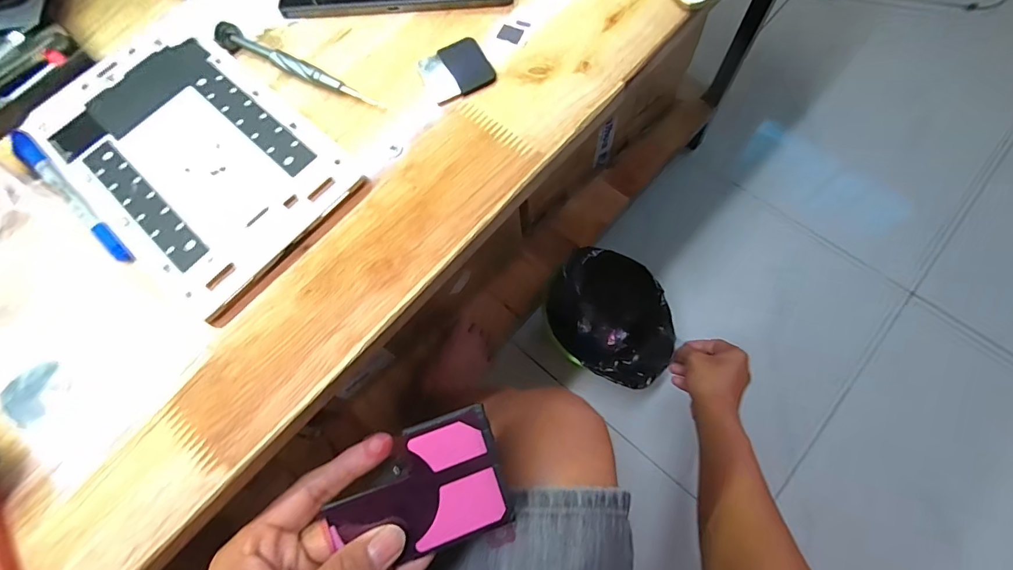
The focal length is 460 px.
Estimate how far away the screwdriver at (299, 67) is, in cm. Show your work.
Edges: (216, 25), (381, 108)
True size across the view ≈ 11.7 cm
Apparent size = √((381 - 216)² + (108 - 25)²) = 185 px
Distance = focal length · true size / apparent size = 460 · 11.7 / 185 = 29.1 cm
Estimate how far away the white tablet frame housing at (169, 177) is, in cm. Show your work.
Edges: (95, 64), (277, 260)
True size across the view ≈ 16.2 cm
Apparent size = √((277 - 95)² + (260 - 64)²) = 267 px
Distance = focal length · true size / apparent size = 460 · 16.2 / 267 = 27.9 cm
